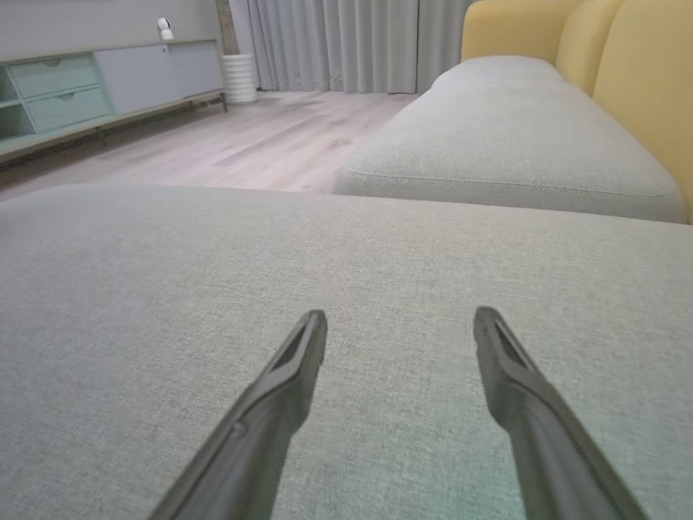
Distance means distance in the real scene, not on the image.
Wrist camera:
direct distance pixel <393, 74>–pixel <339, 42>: 0.6 m
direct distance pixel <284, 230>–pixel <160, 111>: 3.2 m
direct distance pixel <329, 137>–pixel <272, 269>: 2.1 m
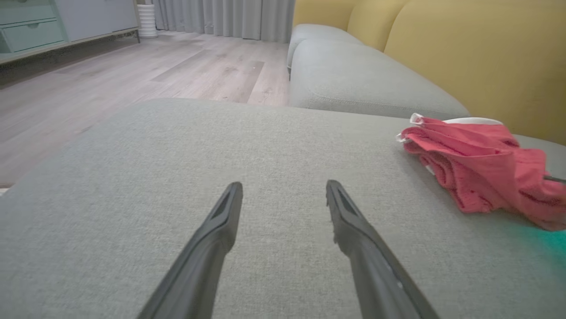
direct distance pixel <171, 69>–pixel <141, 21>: 1.5 m
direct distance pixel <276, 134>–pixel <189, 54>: 2.5 m
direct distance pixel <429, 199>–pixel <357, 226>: 0.2 m
